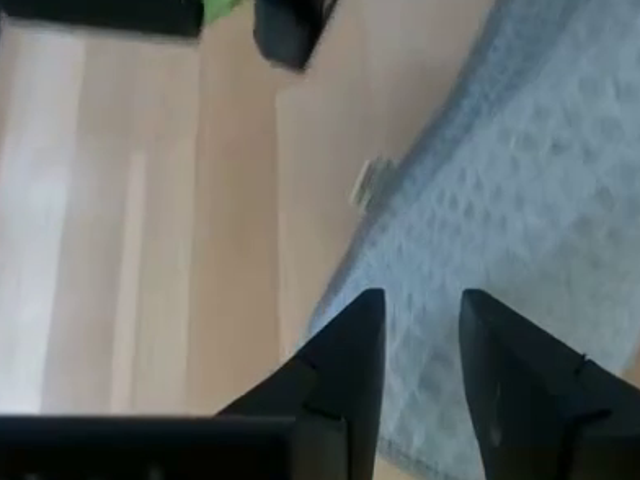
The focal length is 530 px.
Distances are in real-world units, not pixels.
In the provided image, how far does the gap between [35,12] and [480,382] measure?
0.106 meters

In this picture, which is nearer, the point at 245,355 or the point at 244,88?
the point at 245,355

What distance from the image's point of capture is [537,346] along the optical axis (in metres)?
0.074

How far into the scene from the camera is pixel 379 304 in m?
0.095

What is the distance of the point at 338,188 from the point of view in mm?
217

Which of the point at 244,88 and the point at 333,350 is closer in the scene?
the point at 333,350

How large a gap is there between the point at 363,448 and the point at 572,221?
0.338ft

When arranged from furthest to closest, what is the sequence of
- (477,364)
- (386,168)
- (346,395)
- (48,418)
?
(386,168) → (477,364) → (346,395) → (48,418)

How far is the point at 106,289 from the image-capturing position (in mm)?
275

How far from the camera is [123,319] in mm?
264

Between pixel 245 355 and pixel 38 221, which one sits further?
pixel 38 221

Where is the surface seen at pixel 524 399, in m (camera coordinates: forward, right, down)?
(0.068, 0.027, 0.021)

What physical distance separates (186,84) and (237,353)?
0.483ft

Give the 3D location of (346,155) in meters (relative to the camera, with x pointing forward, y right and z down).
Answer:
(0.219, 0.012, -0.035)

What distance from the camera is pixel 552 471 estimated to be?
6.1 cm

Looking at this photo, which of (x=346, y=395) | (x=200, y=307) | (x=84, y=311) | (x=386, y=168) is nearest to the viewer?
(x=346, y=395)

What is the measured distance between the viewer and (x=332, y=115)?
0.229 metres

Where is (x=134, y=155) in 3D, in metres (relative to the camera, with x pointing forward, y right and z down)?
(0.291, -0.098, -0.045)

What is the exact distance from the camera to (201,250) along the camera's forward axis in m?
0.249

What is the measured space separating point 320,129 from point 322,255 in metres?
0.057

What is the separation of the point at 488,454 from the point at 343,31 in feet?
0.663

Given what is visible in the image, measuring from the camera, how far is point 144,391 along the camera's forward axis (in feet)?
0.805

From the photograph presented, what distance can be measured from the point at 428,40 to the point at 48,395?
0.811 ft
